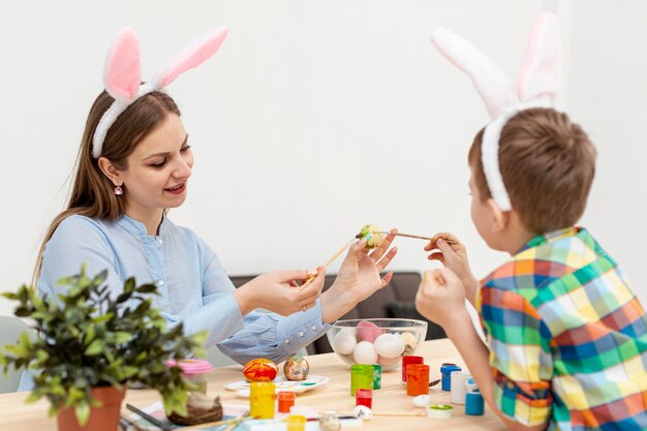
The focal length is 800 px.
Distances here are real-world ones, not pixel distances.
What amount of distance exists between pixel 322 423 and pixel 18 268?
1.66m

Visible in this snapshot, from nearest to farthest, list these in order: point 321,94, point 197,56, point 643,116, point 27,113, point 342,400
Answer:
point 342,400 → point 197,56 → point 27,113 → point 321,94 → point 643,116

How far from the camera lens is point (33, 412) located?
4.75ft

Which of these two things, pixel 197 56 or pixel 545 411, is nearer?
pixel 545 411

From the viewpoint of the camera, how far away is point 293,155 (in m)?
3.28

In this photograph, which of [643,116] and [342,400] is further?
[643,116]

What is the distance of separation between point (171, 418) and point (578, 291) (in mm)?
686

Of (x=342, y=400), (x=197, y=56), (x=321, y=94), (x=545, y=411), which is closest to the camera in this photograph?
(x=545, y=411)

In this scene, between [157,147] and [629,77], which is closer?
[157,147]

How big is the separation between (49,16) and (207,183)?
811mm

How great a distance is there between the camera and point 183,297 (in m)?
2.03

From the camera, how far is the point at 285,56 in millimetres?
3238

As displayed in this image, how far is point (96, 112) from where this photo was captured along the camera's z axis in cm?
195

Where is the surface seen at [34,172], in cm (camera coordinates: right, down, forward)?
(-95, -14, 265)

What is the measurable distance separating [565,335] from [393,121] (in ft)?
8.20

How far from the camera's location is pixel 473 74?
142 centimetres

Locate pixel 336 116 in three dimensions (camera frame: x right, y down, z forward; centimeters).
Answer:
(5, -42, 342)

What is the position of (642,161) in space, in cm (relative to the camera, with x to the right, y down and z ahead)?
(158, -27, 397)

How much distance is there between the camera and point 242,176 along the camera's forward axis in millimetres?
3141

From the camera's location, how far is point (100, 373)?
1104mm

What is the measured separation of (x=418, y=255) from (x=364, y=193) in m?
0.44

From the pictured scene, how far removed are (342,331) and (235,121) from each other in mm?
1469

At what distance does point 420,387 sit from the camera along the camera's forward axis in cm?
161
